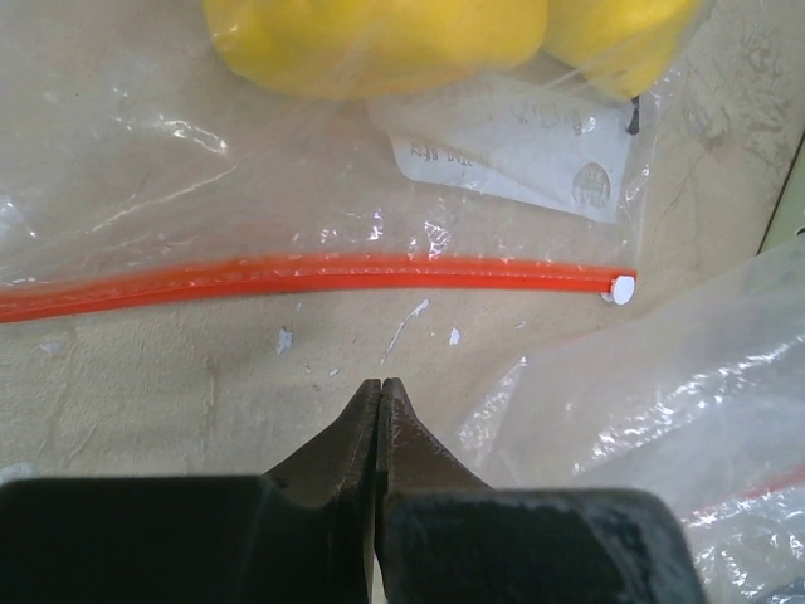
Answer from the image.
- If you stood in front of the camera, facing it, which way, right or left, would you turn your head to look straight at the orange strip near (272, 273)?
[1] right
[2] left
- [1]
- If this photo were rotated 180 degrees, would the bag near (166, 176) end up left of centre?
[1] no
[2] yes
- [1]
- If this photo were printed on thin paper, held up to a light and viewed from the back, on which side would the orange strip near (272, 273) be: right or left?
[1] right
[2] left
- [1]
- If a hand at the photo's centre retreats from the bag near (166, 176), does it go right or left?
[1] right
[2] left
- [1]
